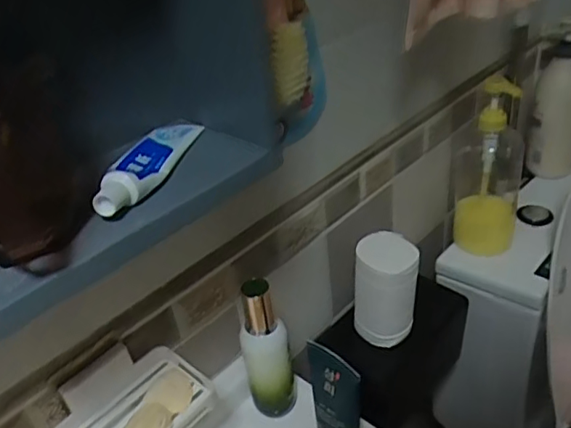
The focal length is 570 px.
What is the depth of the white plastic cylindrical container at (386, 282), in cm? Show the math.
Opposite edges: (388, 231), (384, 348)
Physical size ~ 14.6 cm
Size in pixels = sqrt((388 - 384)**2 + (348 - 231)**2) = 117 px
Distance from the camera = focal length * physical size / size in pixels = 570 * 14.6 / 117 = 71.1 cm
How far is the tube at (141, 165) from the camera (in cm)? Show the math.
Opposite edges: (95, 212), (194, 124)
Physical size ~ 8.9 cm
Size in pixels = sqrt((194 - 95)**2 + (212 - 124)**2) = 132 px
Distance from the camera = focal length * physical size / size in pixels = 570 * 8.9 / 132 = 38.4 cm
